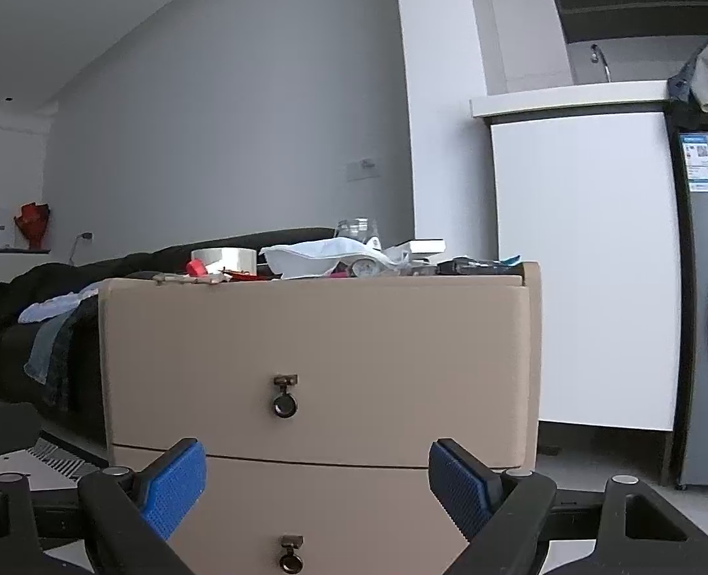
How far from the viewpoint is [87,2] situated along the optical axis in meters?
2.40

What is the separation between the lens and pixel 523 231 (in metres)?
1.10

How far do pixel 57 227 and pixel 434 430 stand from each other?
4.11 m

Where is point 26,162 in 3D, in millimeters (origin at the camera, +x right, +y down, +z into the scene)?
(-2960, -1244, 3640)

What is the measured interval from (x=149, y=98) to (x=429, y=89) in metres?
2.19

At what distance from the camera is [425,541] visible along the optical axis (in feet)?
1.24

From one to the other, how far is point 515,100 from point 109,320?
1043mm

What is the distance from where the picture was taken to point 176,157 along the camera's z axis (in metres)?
2.61

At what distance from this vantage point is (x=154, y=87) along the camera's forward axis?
9.013 feet

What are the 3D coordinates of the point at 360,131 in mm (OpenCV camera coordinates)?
(36, -658, 1979)

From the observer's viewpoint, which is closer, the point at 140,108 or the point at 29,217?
the point at 140,108

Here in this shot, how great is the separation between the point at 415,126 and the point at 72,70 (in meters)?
3.33

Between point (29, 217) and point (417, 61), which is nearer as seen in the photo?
point (417, 61)

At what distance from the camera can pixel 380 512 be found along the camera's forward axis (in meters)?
0.39

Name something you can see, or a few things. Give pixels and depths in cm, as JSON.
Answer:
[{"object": "beige two-drawer cabinet", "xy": [317, 331], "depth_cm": 40.5}]

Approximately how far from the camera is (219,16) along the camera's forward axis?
7.973ft

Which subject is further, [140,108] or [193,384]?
[140,108]

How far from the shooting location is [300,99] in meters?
2.13
